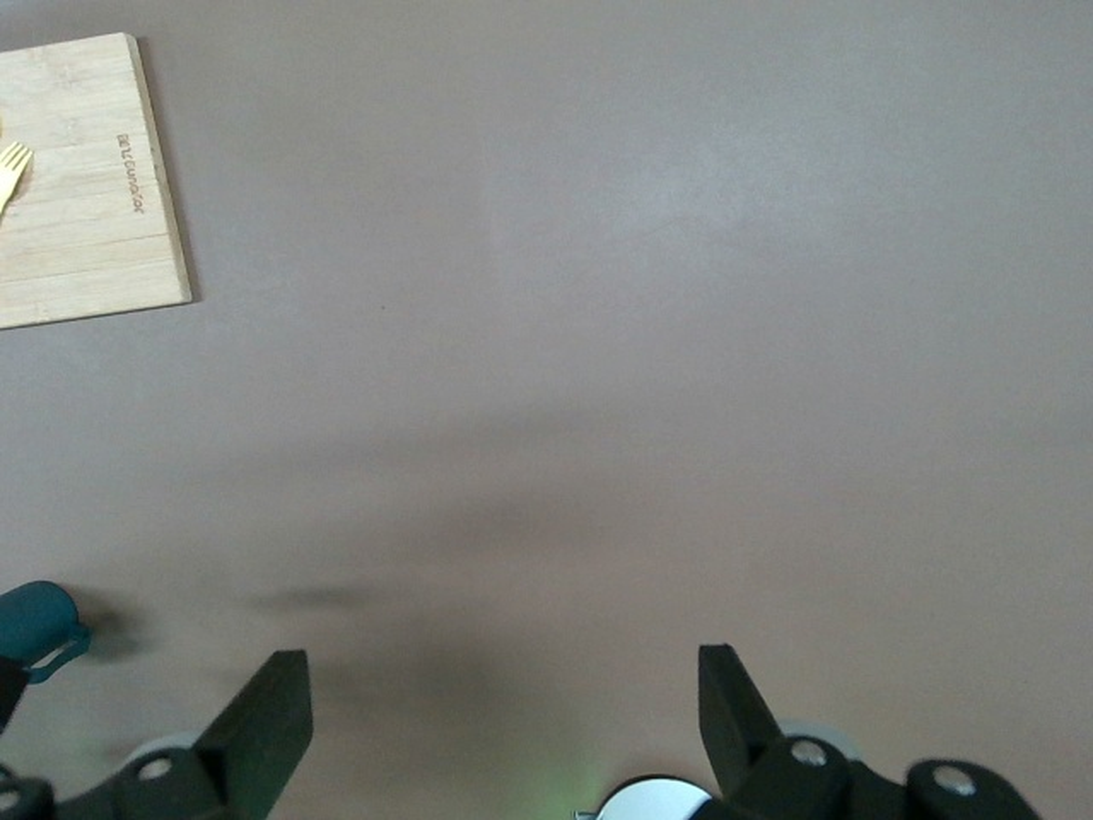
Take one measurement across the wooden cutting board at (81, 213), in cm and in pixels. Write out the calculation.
Actual span ≈ 23.6 cm
Edge pixels: (58, 45), (96, 314)
Span in the image = √((96 − 58)² + (314 − 45)²) = 272 px
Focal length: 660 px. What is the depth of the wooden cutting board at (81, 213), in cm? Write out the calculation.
Distance = focal length × actual span / span in the image = 660 × 23.6 / 272 = 57.3 cm
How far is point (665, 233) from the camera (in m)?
0.591
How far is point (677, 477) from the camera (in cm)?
63.0
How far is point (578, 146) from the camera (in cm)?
58.3
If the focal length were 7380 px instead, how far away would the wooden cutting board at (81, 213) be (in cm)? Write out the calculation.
Distance = focal length × actual span / span in the image = 7380 × 23.6 / 272 = 640.3 cm
